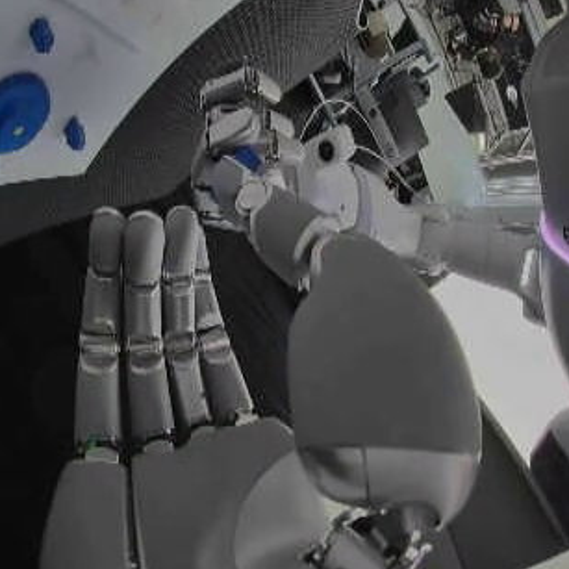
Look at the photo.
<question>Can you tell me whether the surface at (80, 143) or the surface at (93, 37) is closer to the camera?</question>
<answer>the surface at (93, 37)</answer>
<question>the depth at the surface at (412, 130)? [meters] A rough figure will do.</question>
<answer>1.15m</answer>
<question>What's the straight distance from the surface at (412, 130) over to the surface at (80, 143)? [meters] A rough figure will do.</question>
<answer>1.42m</answer>
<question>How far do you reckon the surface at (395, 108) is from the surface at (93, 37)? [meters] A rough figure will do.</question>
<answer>1.40m</answer>
